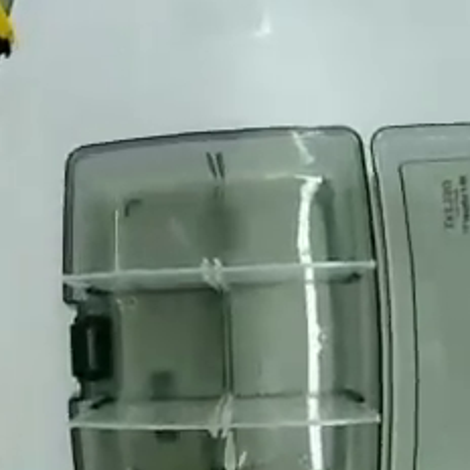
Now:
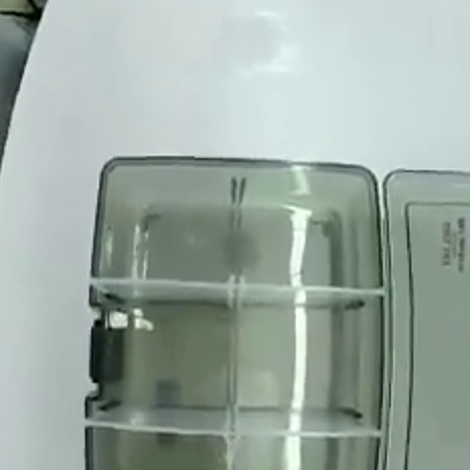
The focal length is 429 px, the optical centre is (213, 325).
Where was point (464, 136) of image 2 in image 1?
[463, 87]
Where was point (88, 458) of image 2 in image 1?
[77, 461]
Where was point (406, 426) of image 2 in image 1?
[412, 408]
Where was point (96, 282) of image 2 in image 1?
[69, 279]
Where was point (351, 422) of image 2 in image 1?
[354, 407]
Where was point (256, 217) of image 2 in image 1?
[241, 193]
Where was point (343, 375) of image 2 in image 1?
[344, 356]
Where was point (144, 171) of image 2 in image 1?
[114, 156]
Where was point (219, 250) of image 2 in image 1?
[205, 231]
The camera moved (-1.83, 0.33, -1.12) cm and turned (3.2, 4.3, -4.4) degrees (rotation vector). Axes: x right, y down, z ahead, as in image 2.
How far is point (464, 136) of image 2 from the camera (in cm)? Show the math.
Same point in image 1: (463, 87)
Lens distortion: too large to triangulate
Depth ≈ 21.3 cm
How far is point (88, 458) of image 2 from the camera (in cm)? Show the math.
Same point in image 1: (77, 461)
Lens distortion: too large to triangulate
Depth ≈ 15.7 cm
